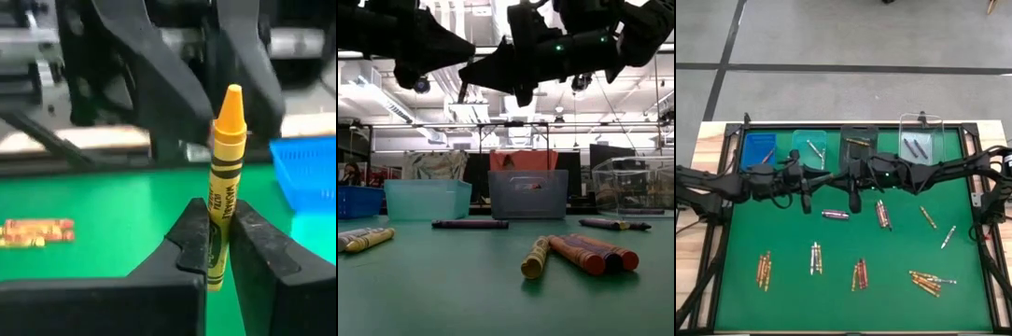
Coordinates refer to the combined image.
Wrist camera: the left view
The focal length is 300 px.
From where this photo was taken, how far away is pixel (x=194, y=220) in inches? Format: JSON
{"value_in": 3.4}
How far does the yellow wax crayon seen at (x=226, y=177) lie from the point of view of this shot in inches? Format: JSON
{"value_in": 3.2}
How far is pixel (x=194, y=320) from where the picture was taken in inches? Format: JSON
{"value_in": 1.4}
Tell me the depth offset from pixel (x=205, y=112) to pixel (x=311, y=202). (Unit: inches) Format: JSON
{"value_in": 11.4}
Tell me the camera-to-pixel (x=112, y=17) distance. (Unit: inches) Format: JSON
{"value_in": 4.1}
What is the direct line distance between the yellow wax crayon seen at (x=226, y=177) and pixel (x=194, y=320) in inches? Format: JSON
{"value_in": 2.0}
